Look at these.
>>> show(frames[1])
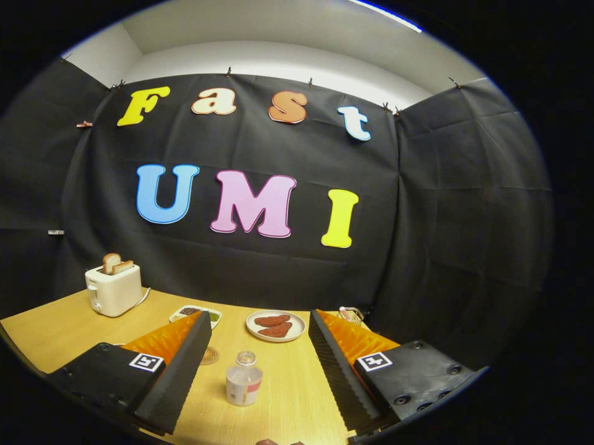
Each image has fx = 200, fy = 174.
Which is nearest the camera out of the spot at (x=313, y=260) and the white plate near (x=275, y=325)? white plate near (x=275, y=325)
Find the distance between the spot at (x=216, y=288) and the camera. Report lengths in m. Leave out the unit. 0.792
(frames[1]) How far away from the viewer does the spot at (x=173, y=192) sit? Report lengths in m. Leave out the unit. 0.761
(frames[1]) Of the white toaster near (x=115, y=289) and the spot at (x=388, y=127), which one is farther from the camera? spot at (x=388, y=127)
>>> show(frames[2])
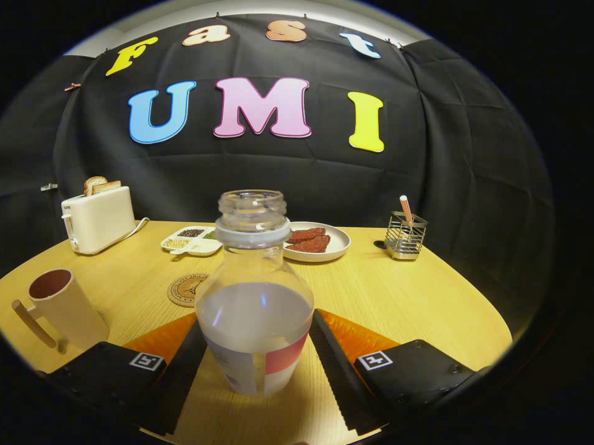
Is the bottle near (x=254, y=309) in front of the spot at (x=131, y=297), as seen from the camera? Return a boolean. True
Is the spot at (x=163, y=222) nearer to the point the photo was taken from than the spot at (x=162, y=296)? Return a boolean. False
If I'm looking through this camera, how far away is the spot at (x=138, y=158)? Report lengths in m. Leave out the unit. 0.572
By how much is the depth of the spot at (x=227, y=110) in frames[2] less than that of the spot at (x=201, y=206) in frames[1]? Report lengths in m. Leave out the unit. 0.206
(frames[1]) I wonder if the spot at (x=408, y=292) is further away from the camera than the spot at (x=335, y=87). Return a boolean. False
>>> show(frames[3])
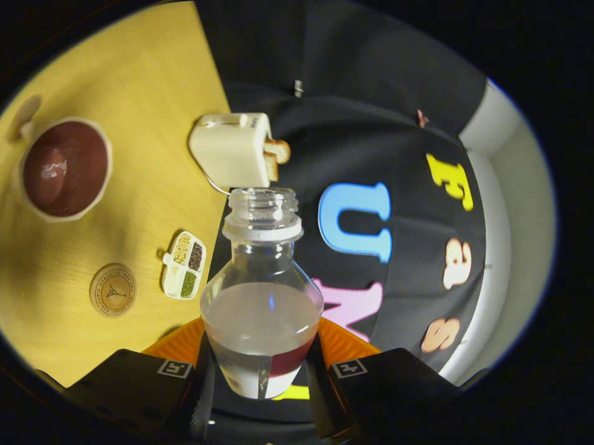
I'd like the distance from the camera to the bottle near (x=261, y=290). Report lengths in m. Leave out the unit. 0.083
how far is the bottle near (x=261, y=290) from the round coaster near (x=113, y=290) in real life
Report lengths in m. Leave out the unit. 0.250
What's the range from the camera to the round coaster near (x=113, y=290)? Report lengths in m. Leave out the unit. 0.169
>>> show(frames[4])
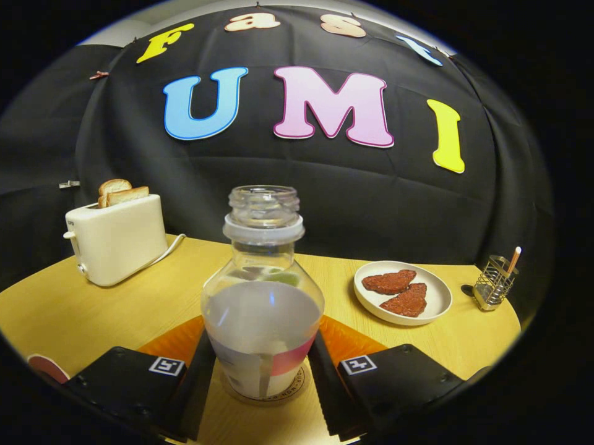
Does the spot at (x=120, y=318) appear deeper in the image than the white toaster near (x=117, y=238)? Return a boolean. False
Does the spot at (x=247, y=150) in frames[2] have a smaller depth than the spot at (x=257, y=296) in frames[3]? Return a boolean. False
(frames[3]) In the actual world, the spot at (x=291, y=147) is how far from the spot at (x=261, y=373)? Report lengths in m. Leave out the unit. 0.865
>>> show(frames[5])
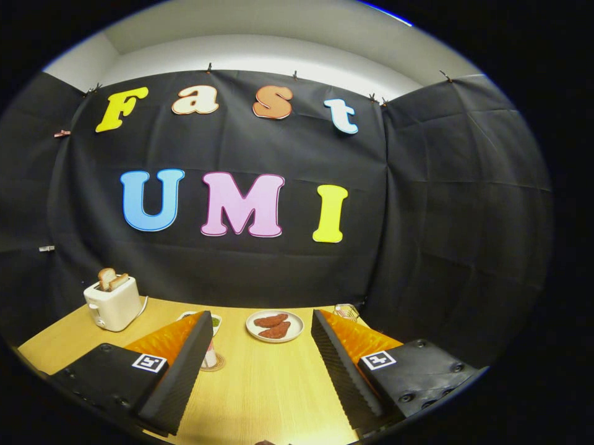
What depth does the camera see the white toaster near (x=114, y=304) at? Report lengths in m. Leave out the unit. 0.365
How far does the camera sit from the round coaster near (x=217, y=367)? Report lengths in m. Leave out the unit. 0.341
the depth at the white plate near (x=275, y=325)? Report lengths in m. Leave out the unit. 0.607
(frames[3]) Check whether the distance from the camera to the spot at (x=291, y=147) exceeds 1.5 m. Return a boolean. False
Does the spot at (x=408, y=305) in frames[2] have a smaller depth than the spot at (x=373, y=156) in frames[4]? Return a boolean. True
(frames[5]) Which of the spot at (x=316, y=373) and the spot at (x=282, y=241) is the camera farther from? spot at (x=282, y=241)
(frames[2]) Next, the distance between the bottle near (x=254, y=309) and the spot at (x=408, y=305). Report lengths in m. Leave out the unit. 0.279
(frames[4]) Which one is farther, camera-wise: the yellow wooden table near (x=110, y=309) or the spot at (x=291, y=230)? yellow wooden table near (x=110, y=309)
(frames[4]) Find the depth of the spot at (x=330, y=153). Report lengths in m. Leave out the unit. 0.513
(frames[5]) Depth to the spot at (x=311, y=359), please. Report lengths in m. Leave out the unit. 0.442
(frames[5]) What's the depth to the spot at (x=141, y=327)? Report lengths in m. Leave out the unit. 0.435
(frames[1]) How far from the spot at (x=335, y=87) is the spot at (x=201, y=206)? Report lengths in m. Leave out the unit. 1.145
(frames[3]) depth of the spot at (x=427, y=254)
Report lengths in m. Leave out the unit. 0.712
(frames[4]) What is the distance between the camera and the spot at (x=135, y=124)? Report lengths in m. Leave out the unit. 0.495
